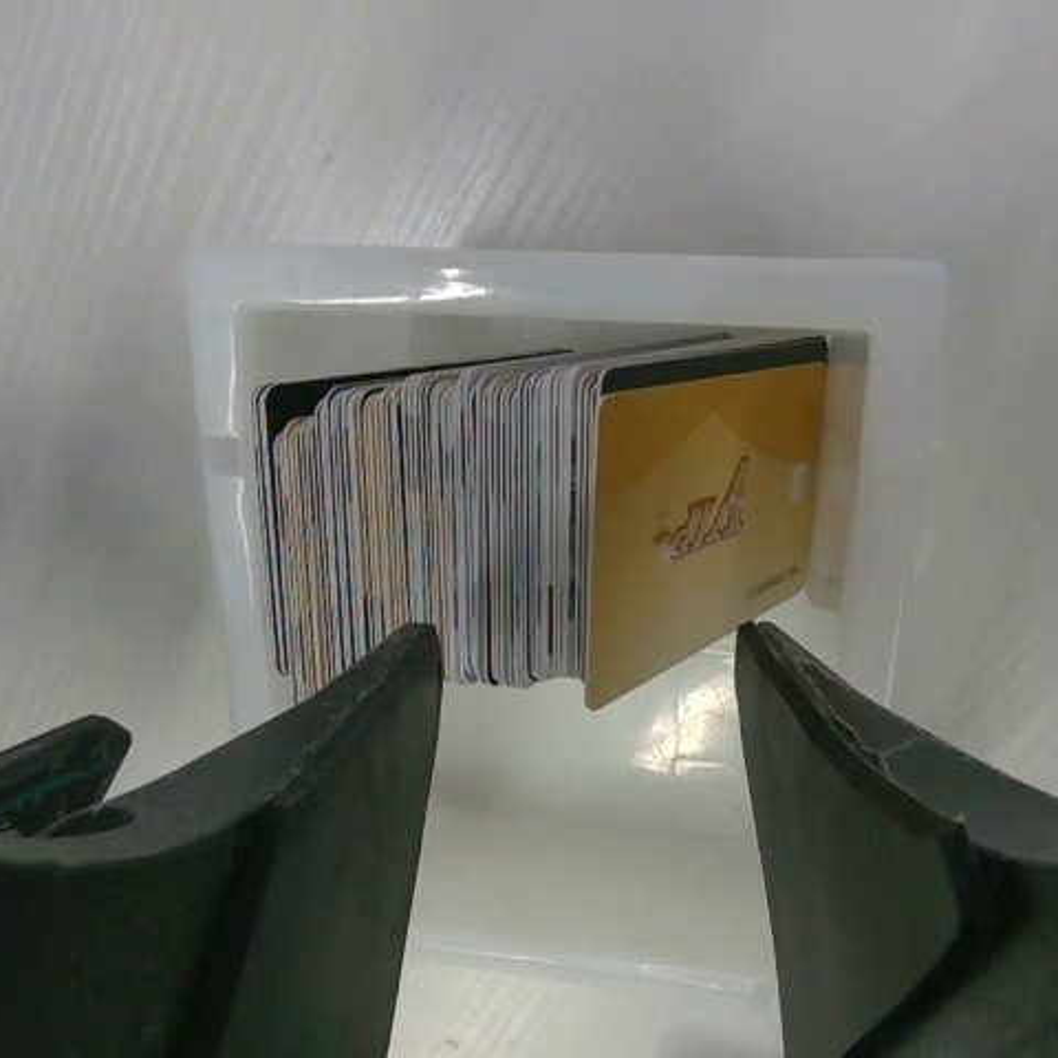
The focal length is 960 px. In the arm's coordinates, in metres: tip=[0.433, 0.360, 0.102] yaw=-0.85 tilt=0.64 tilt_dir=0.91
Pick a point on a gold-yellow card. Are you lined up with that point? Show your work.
Gold-yellow card: pixel (706, 439)
Spot straight below the gripper: (594, 616)
Error right in the picture ≈ 0.017 m
Error up in the picture ≈ 0.027 m
Picture right, in the arm's axes = (cos(yaw), sin(yaw)) = (cos(-0.85), sin(-0.85)) = (0.660, -0.751)
Picture up, in the arm's axes = (-sin(yaw), cos(yaw)) = (0.751, 0.660)
Move = error right × picture right + error up × picture up = 0.017 × (0.660, -0.751) + 0.027 × (0.751, 0.660) = (0.031, 0.005) m
Goal = tip + move = (0.433, 0.360) + (0.031, 0.005) = (0.464, 0.365) m
Distance to move = √(0.031² + 0.005²) = 0.031 m
Lined up (within 0.02 m)? 0.031 ≥ 0.02, so no
